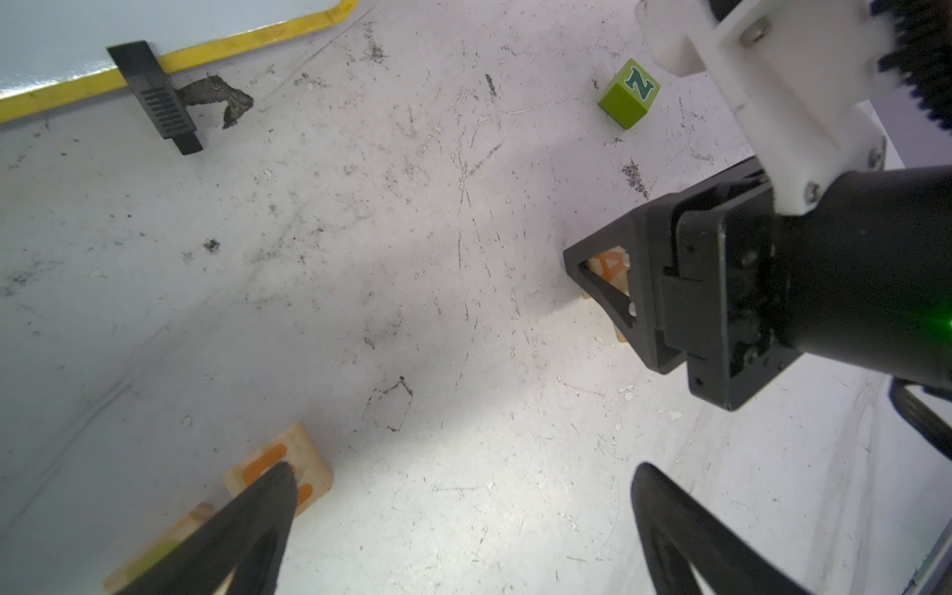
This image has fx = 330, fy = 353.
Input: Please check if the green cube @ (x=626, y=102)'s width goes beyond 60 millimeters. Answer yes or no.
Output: no
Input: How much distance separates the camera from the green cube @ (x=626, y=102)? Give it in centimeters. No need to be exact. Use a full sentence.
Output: Along the camera's viewing axis, the green cube @ (x=626, y=102) is 23 centimeters out.
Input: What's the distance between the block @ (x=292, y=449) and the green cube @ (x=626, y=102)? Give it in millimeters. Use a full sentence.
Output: A string stretched from the block @ (x=292, y=449) to the green cube @ (x=626, y=102) would measure 275 millimeters.
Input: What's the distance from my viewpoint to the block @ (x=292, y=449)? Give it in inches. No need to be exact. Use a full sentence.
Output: The z-distance from the camera to the block @ (x=292, y=449) is 5 inches.
